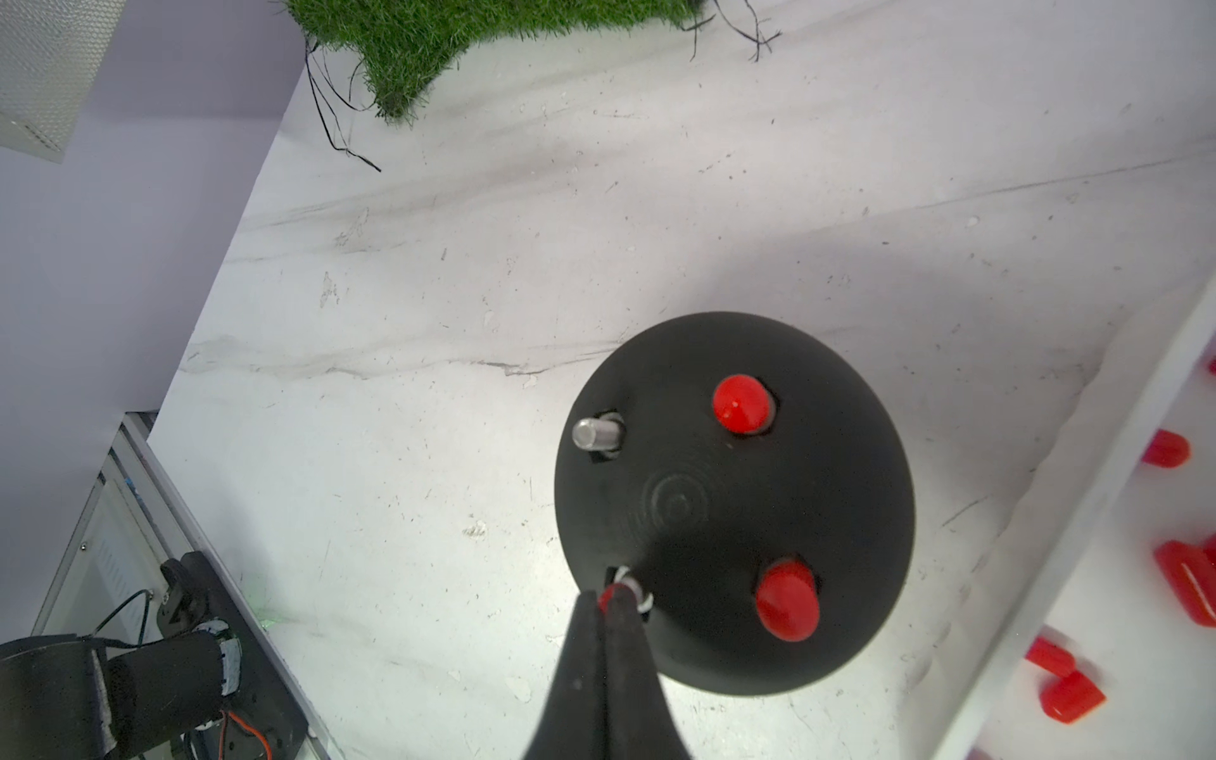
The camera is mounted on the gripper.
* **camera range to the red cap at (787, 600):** 8.7 centimetres.
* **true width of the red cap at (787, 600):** 1.2 centimetres.
